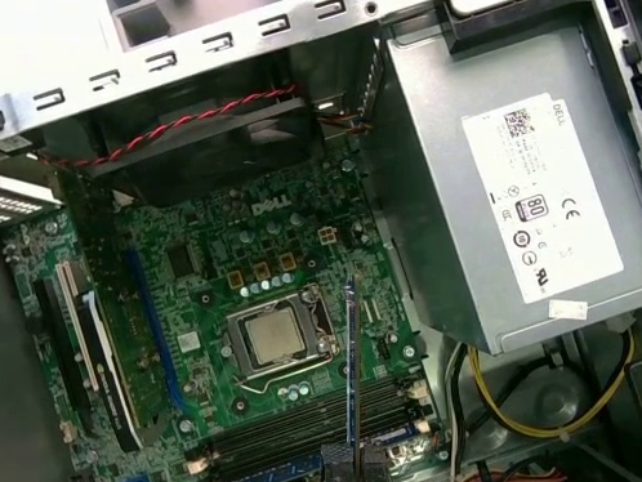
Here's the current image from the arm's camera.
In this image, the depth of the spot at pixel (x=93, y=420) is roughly 33.4 centimetres.
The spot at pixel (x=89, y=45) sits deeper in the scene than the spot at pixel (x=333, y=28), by 17.0 centimetres.
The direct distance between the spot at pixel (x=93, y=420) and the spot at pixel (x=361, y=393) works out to 17.9 centimetres.
